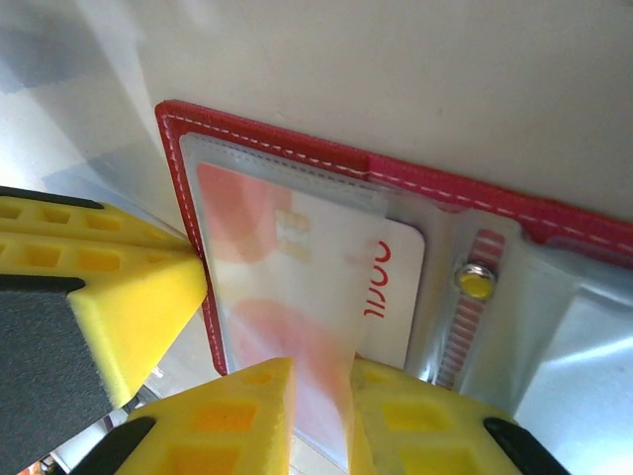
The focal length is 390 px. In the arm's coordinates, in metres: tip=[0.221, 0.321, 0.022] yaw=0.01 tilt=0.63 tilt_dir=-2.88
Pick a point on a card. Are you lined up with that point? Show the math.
Card: at (297, 267)
Going straight down, the gripper lands at: (338, 354)
Error right in the image ≈ -0.012 m
Error up in the image ≈ 0.023 m
Image right, in the arm's axes = (cos(yaw), sin(yaw)) = (cos(0.01), sin(0.01)) = (1.000, 0.010)
Image up, in the arm's axes = (-sin(yaw), cos(yaw)) = (-0.010, 1.000)
Move = error right × image right + error up × image up = -0.012 × (1.000, 0.010) + 0.023 × (-0.010, 1.000) = (-0.012, 0.023) m
Target = tip + move = (0.221, 0.321) + (-0.012, 0.023) = (0.209, 0.344) m
Distance to move = √((-0.012)² + 0.023²) = 0.026 m
Lined up (within 0.02 m)? 0.026 ≥ 0.02, so no
